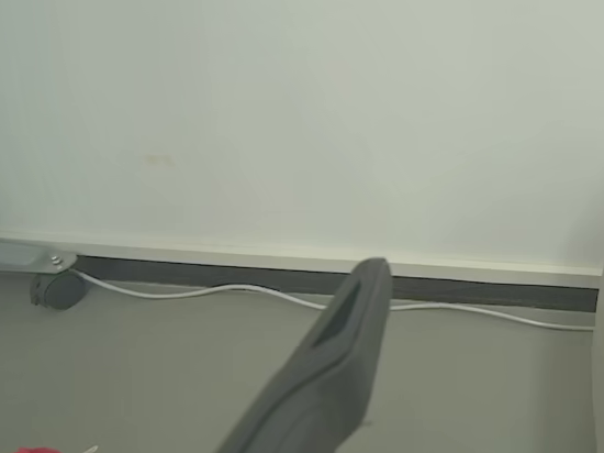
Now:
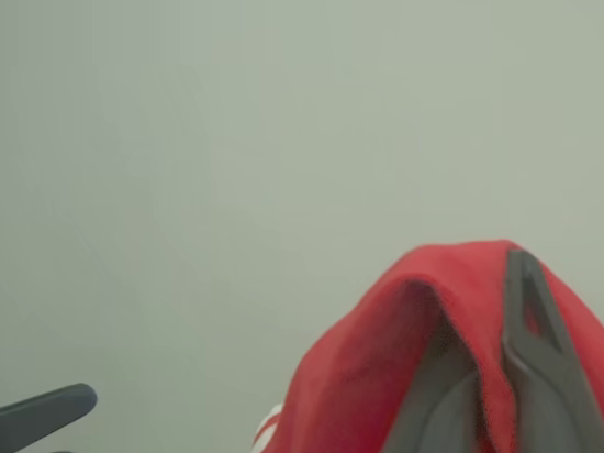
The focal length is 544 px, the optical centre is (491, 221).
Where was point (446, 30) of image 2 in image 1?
out of view
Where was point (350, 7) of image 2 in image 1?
out of view
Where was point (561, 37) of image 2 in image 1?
out of view
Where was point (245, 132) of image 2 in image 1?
out of view
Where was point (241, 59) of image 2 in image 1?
out of view
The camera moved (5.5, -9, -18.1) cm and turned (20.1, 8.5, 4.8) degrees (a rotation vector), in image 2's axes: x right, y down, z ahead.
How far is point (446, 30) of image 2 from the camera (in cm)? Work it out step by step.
In image 1: out of view, so can't triangulate
Depth ≈ 67.5 cm
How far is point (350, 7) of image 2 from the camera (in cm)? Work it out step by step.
In image 1: out of view, so can't triangulate
Depth ≈ 66.4 cm
